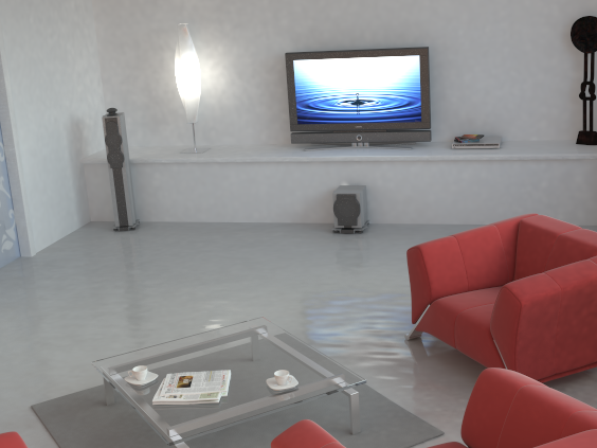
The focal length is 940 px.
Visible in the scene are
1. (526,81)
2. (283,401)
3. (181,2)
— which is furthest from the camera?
(181,2)

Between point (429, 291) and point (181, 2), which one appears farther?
point (181, 2)

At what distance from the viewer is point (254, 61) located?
9.27 metres

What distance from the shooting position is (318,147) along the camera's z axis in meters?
9.04

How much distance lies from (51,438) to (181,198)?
14.4 ft

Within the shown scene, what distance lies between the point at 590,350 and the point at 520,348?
491mm

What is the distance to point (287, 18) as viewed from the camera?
906cm

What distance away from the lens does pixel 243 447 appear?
190 inches

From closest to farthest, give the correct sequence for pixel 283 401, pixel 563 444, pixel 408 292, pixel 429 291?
1. pixel 563 444
2. pixel 283 401
3. pixel 429 291
4. pixel 408 292

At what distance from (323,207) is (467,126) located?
156cm

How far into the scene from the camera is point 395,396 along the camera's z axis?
17.3ft

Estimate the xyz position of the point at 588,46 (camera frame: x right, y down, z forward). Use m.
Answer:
(2.53, -1.55, 8.18)

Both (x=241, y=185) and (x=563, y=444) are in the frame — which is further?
(x=241, y=185)

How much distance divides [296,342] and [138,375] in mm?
941

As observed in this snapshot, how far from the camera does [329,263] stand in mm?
7704

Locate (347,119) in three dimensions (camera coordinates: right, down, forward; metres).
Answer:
(0.47, -1.00, 8.92)

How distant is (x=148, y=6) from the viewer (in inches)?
370

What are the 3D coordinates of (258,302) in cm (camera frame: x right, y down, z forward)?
(-29, 58, 692)

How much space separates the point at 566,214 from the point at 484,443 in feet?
15.8

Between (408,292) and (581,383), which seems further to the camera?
(408,292)

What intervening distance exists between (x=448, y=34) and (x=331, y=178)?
1714mm

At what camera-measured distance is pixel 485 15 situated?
856 cm

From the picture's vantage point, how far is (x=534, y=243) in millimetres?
5734
